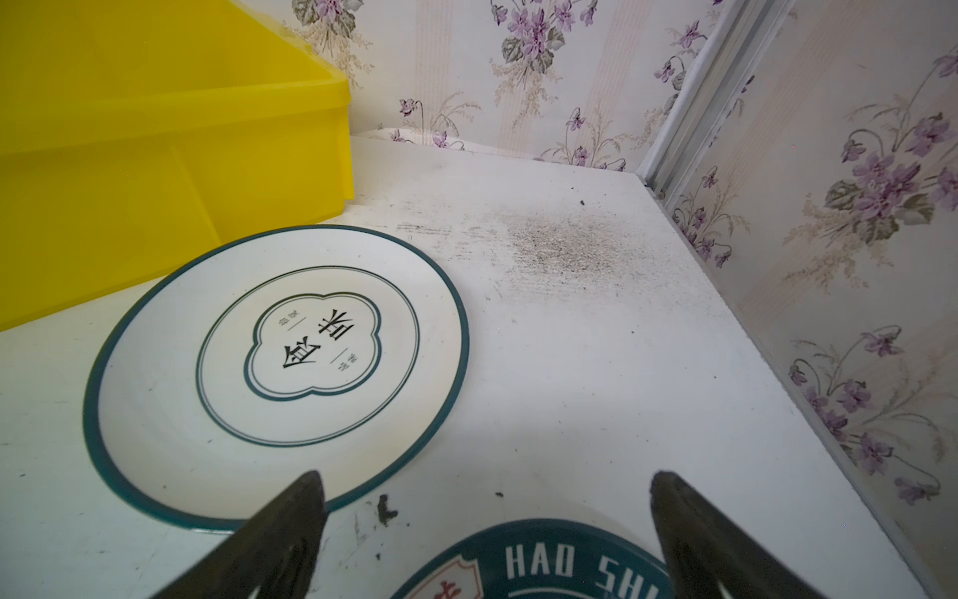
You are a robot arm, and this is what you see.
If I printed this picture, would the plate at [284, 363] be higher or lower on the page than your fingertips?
higher
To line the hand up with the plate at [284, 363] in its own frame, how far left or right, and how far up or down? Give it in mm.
left: 112 mm and down: 30 mm
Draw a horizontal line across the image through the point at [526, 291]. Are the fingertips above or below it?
below
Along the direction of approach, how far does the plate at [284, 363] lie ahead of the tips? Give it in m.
about 0.094 m
